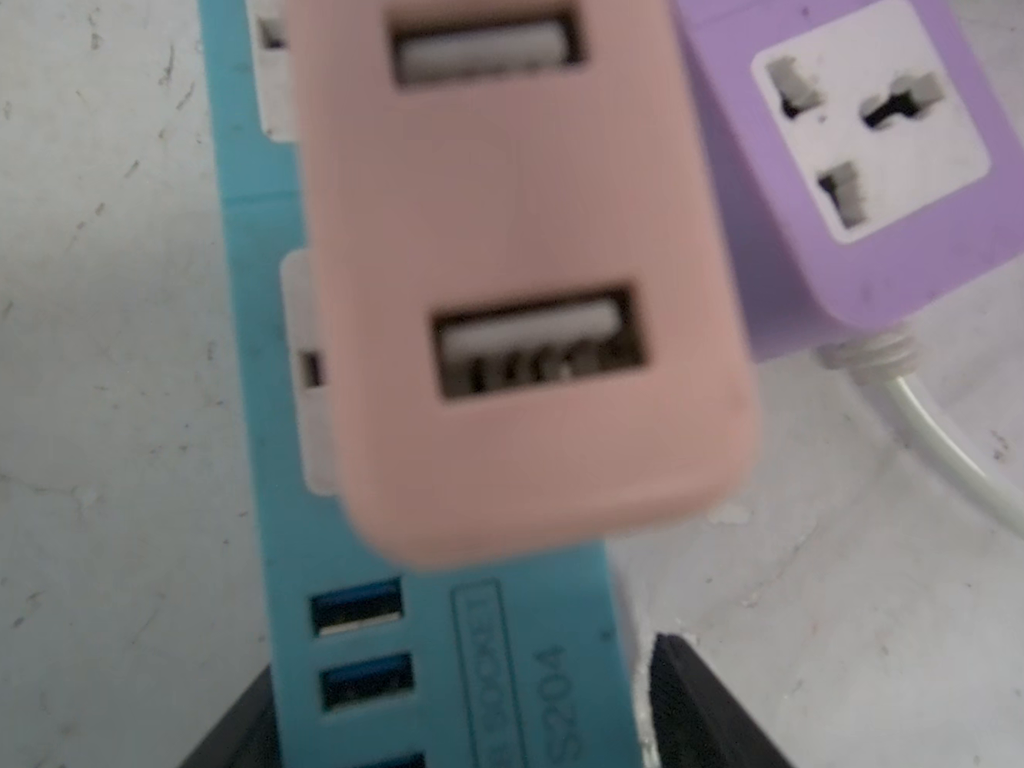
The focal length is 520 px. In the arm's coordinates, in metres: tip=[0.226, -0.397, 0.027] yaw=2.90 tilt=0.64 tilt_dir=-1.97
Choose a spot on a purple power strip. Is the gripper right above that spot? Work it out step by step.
Purple power strip: at (826, 285)
Going straight down, the gripper lands at: (489, 672)
Gap right in the picture ≈ 0.053 m
Gap up in the picture ≈ 0.061 m
Picture right, in the arm's axes = (cos(yaw), sin(yaw)) = (cos(2.90), sin(2.90)) = (-0.971, 0.239)
Picture up, in the arm's axes = (-sin(yaw), cos(yaw)) = (-0.239, -0.971)
Move = gap right · picture right + gap up · picture up = 0.053 · (-0.971, 0.239) + 0.061 · (-0.239, -0.971) = (-0.066, -0.047) m
New position = tip + move = (0.226, -0.397) + (-0.066, -0.047) = (0.160, -0.444) m
Length of the move = √((-0.066)² + (-0.047)²) = 0.081 m
Lined up (within 0.02 m)? 0.081 ≥ 0.02, so no
